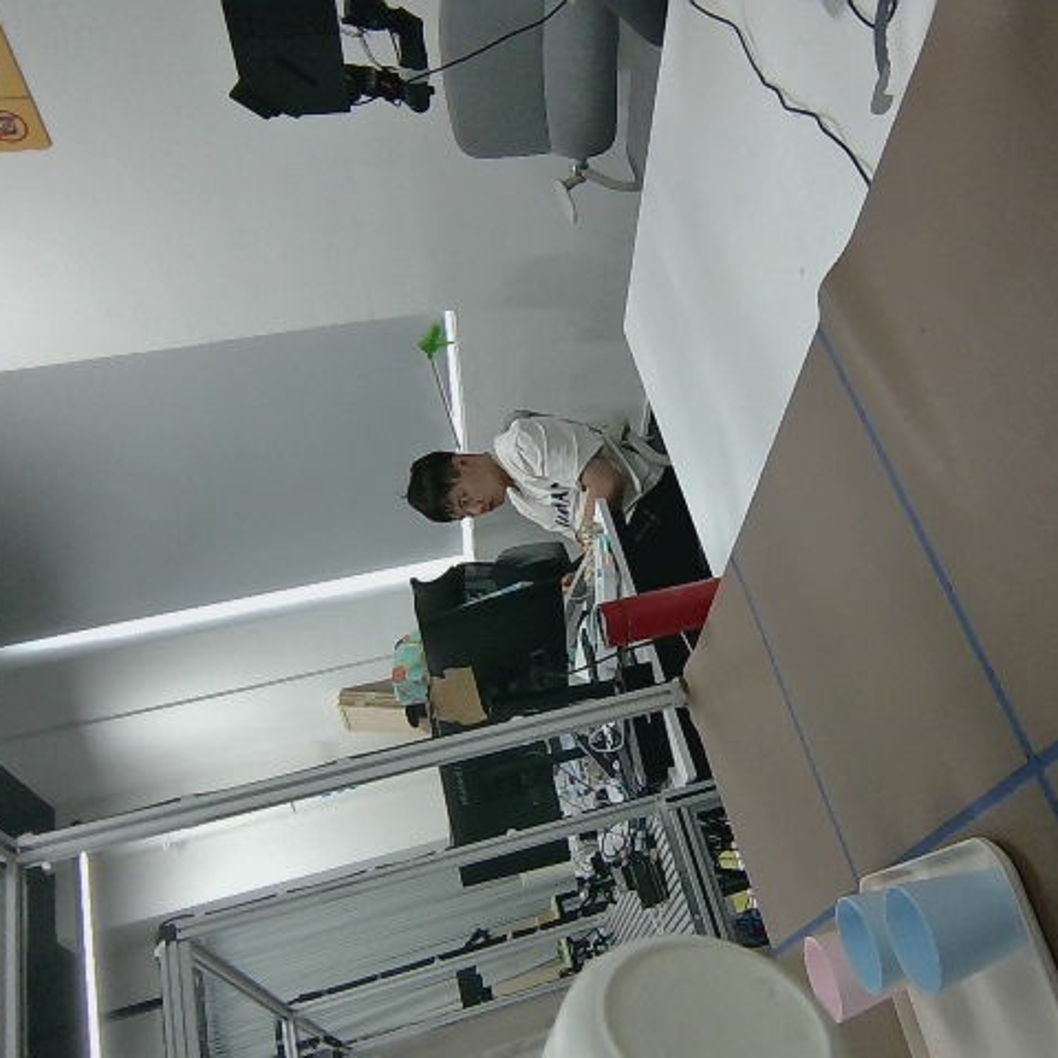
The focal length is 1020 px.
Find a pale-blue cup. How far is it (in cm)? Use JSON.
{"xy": [955, 924], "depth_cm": 70.4}
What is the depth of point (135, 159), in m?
2.612
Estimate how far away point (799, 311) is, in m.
1.135
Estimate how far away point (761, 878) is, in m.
1.343
